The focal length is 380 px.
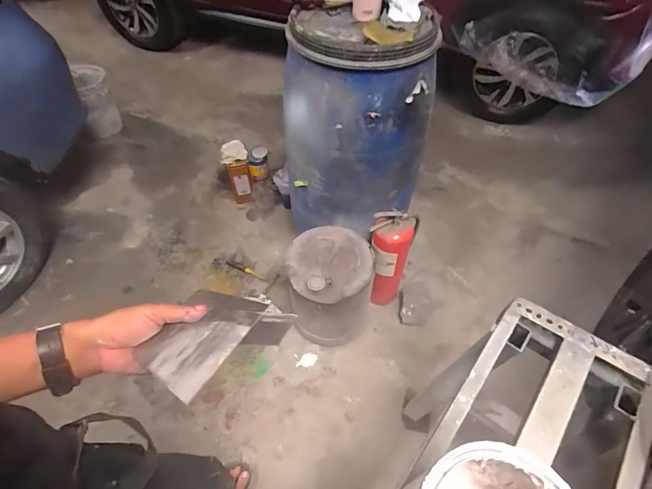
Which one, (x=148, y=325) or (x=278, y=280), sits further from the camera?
(x=278, y=280)

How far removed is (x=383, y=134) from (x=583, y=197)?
169.0 cm

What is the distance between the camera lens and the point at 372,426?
1.330m

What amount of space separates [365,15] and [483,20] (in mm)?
1088

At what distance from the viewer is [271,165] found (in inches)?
89.32

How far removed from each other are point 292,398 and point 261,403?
11.5 centimetres

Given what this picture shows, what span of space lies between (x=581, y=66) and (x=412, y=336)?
5.152 feet

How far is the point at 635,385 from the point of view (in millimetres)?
636

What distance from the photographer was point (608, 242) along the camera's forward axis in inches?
80.16

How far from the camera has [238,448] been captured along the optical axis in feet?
4.360

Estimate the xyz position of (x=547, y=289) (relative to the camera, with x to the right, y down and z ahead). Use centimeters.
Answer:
(91.0, 18.5, 157.6)

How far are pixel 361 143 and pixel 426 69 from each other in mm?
260

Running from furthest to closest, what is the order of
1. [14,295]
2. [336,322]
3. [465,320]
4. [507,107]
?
[507,107], [14,295], [465,320], [336,322]

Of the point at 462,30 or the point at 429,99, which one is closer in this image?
the point at 429,99

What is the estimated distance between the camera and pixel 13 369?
0.374 m

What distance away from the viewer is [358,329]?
135.2cm

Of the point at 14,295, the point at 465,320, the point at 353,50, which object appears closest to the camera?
the point at 353,50

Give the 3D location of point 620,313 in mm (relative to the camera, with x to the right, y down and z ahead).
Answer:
(1065, 248, 1386)

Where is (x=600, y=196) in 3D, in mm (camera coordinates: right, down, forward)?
(1521, -267, 2122)

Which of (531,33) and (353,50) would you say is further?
(531,33)

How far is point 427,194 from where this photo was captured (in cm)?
216.0

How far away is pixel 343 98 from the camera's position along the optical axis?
1019 millimetres

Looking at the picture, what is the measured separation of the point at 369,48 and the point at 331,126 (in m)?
0.242
